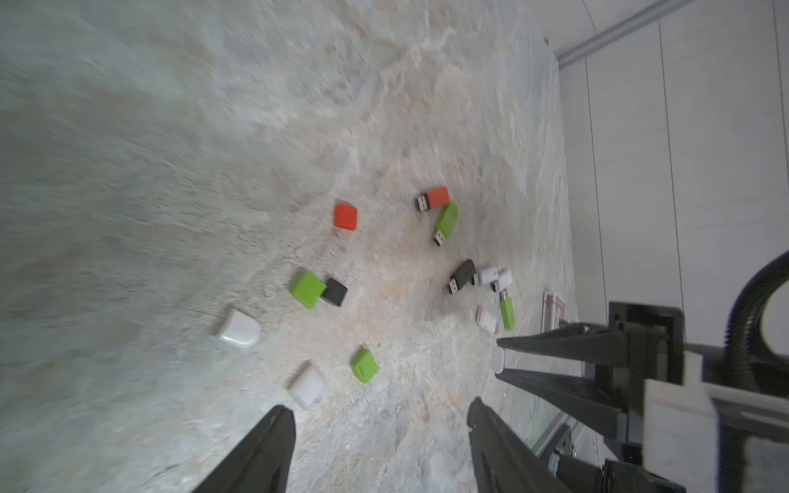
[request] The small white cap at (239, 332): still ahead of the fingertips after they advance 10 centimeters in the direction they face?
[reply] Nope.
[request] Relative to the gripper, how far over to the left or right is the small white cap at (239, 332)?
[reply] 7.9 centimeters to the left.
